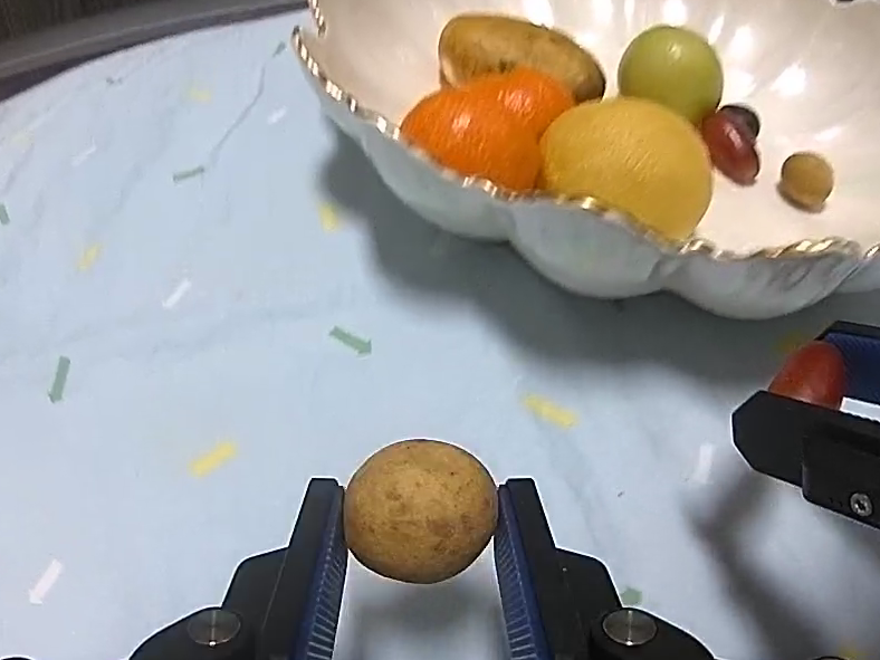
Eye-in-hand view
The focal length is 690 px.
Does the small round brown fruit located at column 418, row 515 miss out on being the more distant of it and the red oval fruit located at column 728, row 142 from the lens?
yes

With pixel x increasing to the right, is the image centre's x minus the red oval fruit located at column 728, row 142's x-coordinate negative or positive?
negative

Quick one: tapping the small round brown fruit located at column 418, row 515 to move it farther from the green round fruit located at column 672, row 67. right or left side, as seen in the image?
right

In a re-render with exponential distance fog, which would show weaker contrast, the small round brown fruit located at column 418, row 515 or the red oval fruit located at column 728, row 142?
the red oval fruit

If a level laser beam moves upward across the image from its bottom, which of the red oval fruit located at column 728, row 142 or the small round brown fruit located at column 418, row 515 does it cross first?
the small round brown fruit

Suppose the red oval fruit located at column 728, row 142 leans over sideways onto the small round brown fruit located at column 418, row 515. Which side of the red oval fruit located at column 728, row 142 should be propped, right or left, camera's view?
left

